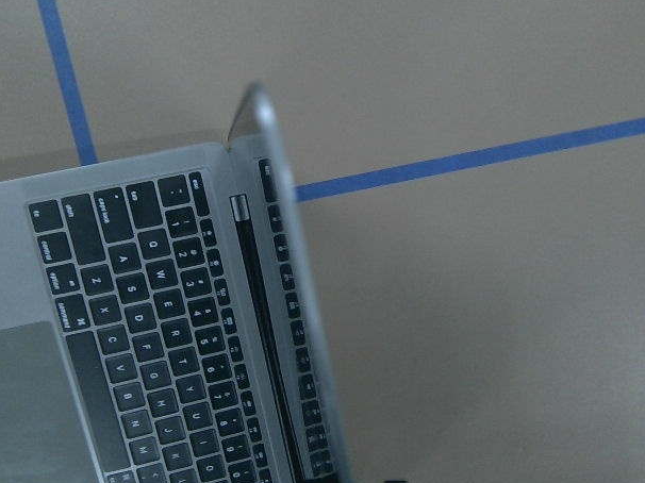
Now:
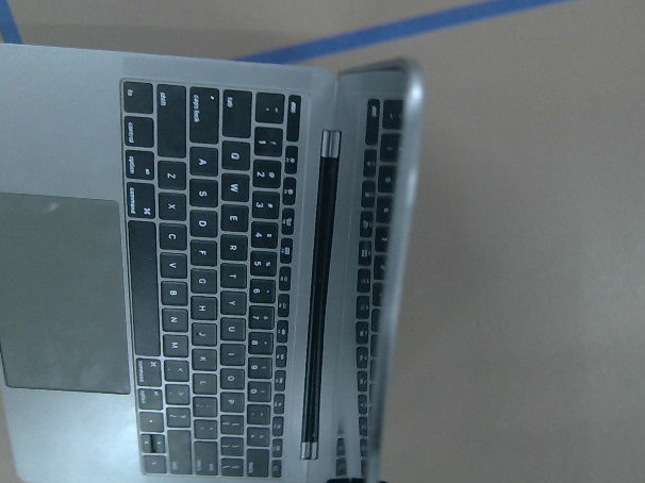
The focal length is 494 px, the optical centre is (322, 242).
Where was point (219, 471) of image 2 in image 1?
out of view
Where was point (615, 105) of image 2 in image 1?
out of view
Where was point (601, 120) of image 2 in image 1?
out of view
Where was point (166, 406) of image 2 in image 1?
out of view
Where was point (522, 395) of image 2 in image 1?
out of view
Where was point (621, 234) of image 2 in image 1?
out of view
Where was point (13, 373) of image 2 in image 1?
out of view
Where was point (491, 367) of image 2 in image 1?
out of view
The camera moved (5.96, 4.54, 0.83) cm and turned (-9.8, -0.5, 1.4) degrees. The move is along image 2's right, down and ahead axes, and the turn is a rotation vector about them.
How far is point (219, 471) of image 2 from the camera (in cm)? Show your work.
Same point in image 1: out of view, so can't triangulate
Estimated depth ≈ 33.2 cm
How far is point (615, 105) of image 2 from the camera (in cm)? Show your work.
Same point in image 1: out of view, so can't triangulate
Estimated depth ≈ 31.4 cm
